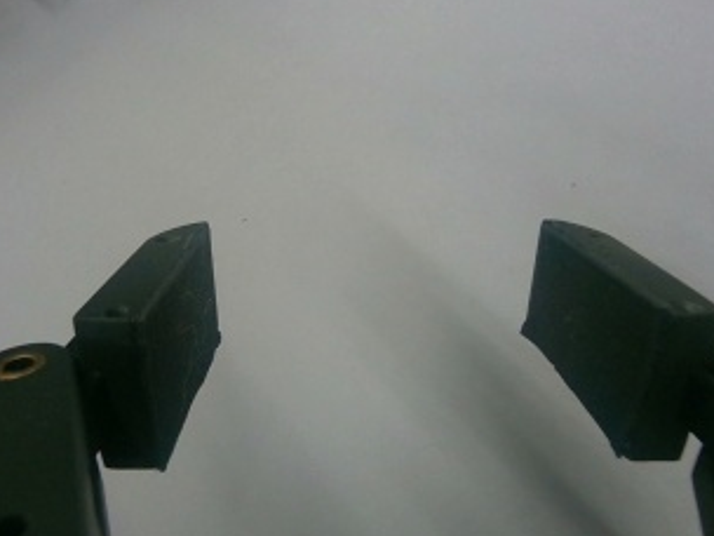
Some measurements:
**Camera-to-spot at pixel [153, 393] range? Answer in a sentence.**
I'd estimate 0.07 m.

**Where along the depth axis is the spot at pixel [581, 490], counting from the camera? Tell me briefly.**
0.12 m, roughly.

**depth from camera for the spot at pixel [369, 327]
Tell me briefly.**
Approximately 0.15 m.

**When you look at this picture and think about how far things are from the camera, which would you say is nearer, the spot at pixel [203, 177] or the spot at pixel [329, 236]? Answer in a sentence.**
I'd say the spot at pixel [329, 236].

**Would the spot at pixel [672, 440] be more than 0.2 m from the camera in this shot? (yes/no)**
no

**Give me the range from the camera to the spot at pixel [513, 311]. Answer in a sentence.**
The spot at pixel [513, 311] sits about 0.14 m away.

